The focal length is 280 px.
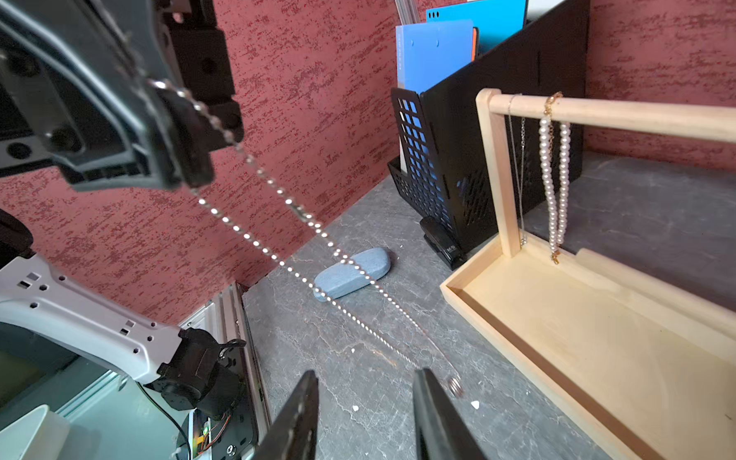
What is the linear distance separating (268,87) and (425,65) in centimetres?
36.4

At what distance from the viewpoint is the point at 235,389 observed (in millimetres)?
466

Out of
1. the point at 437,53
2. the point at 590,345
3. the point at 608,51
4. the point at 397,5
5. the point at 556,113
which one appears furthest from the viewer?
the point at 397,5

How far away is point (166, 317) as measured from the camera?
0.690m

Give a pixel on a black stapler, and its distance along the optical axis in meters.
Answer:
(441,242), 0.477 meters

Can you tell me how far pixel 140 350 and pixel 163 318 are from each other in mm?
408

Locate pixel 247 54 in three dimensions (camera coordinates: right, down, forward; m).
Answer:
(-0.252, -0.342, 0.574)

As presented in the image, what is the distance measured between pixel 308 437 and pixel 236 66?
0.669 metres

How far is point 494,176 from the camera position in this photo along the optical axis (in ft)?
1.179

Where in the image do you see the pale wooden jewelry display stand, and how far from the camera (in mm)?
[501,178], 358 mm

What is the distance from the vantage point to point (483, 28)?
1.298 ft

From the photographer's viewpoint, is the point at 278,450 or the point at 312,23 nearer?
the point at 278,450

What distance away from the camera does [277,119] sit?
648 millimetres

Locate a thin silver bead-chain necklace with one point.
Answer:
[329,243]

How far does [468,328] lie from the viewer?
40.0 cm

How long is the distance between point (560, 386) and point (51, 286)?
0.569 metres

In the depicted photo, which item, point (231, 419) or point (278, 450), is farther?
point (231, 419)

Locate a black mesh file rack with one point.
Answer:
(453,127)

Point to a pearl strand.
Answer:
(548, 180)

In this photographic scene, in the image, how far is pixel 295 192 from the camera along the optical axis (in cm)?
73.3

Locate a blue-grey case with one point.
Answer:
[353,272]

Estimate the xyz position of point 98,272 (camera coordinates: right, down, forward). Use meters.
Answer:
(-0.575, 0.084, 0.587)

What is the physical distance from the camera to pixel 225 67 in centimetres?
13.2
